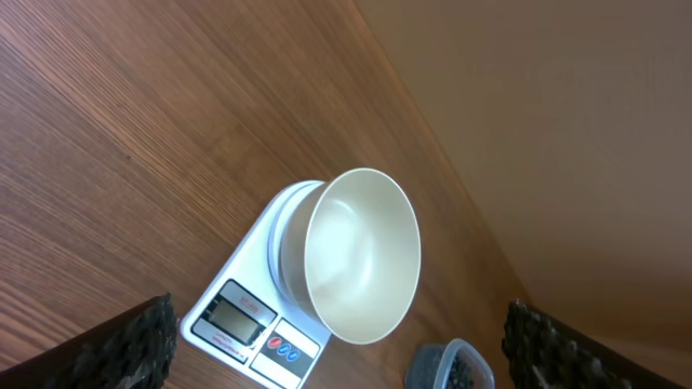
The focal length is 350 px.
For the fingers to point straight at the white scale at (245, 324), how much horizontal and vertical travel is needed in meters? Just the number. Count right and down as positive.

(-0.095, 0.184)

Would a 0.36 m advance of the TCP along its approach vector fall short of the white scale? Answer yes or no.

No

